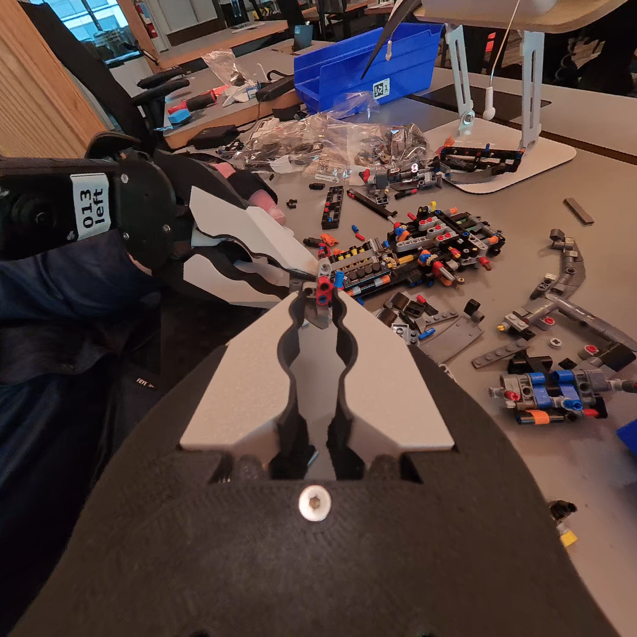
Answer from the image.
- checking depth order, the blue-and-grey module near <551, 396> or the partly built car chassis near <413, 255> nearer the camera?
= blue-and-grey module
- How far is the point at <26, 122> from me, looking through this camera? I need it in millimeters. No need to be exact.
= 546
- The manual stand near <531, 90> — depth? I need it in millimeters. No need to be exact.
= 312
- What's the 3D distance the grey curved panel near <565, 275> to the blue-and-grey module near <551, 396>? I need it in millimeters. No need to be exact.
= 132
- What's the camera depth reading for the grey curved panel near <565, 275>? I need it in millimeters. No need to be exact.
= 245
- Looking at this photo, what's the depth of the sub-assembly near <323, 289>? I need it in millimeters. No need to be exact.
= 152
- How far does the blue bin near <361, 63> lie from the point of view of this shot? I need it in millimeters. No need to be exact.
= 555
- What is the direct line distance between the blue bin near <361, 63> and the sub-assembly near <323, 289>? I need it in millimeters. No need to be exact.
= 659
